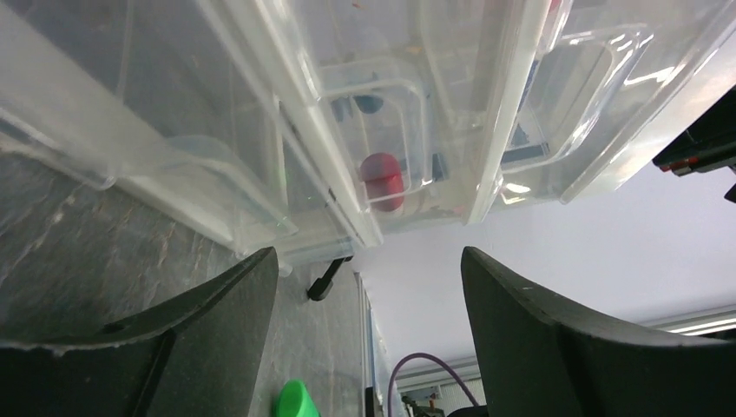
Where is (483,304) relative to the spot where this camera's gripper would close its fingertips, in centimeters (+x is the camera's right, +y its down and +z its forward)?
(3.7, 1.2, -3.0)

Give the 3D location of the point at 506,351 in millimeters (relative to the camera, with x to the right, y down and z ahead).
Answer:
(36, 38, 100)

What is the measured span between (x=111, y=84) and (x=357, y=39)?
0.287 feet

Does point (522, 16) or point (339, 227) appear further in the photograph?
point (339, 227)

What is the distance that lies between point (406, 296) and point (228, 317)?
2.030 ft

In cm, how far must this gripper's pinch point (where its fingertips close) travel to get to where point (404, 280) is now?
54.0

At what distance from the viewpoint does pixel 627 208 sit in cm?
62.9

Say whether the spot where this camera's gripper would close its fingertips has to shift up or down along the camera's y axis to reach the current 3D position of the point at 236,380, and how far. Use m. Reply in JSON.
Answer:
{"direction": "down", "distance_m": 0.029}

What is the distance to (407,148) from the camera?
0.15 meters

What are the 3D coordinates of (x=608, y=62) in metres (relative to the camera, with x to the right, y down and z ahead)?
(0.076, -0.048, 0.120)

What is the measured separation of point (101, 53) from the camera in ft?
0.39

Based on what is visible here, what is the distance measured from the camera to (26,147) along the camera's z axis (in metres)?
0.10

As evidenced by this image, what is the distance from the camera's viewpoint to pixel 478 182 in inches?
7.23

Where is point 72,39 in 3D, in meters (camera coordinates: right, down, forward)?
(-0.094, -0.053, 0.116)

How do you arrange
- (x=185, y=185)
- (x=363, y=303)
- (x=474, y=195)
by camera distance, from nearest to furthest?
1. (x=185, y=185)
2. (x=474, y=195)
3. (x=363, y=303)

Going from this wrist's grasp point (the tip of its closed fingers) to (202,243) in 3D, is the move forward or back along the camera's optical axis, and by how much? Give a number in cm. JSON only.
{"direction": "forward", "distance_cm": 2.4}

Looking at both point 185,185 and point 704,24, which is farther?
point 185,185

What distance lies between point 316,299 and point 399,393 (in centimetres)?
61.8

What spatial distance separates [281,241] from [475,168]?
0.12m

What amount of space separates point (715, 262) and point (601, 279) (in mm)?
215

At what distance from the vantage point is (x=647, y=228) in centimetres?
65.0

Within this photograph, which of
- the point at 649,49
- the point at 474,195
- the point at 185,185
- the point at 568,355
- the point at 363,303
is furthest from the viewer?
the point at 363,303

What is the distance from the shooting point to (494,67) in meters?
0.12

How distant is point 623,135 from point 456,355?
69.5 centimetres

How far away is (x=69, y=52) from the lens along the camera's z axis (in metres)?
0.11

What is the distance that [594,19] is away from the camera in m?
0.10

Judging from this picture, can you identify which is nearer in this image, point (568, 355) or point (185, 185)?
point (568, 355)
